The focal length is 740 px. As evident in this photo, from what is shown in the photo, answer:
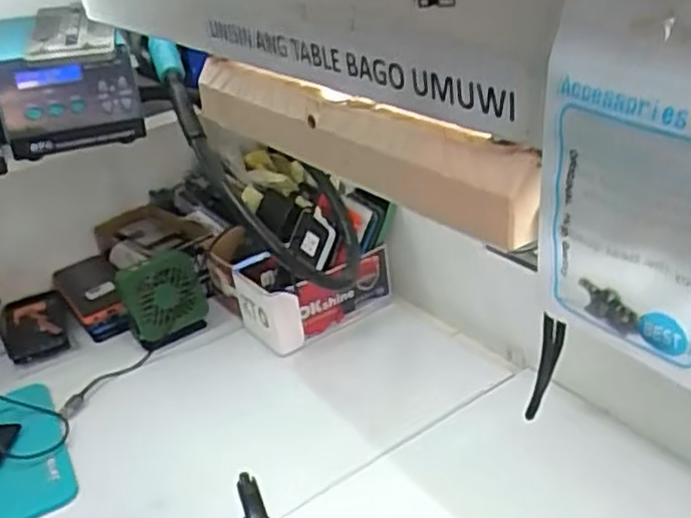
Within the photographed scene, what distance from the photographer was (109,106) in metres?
0.800

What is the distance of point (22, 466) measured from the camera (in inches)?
31.05

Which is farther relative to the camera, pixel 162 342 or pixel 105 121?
pixel 162 342

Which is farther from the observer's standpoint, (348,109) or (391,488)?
(391,488)

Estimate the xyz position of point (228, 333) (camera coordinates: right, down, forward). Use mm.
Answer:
(-156, 99, 985)

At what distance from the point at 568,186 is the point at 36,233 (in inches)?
44.32

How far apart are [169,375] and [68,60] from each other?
39.8cm

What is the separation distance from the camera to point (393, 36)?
1.105ft

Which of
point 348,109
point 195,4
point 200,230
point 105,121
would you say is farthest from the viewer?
point 200,230

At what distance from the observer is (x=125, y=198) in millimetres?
1125

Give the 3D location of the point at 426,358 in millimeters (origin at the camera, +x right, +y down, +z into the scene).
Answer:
(102, 126, 935)

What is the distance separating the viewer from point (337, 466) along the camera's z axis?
74.9 cm

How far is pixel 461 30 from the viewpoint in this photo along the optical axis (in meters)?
0.307

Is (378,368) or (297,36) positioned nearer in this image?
(297,36)

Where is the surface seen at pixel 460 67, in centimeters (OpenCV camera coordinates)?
(4.9, -8.1, 31.4)

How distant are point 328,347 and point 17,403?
1.235ft

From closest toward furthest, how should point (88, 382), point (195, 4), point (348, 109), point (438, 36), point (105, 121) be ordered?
point (438, 36) → point (348, 109) → point (195, 4) → point (105, 121) → point (88, 382)

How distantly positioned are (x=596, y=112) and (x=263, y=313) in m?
0.685

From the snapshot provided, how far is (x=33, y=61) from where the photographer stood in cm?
72.4

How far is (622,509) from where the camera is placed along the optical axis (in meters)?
0.755

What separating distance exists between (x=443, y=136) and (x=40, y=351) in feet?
2.533

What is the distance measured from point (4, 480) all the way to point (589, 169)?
722 millimetres

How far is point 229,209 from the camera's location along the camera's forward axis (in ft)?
3.316
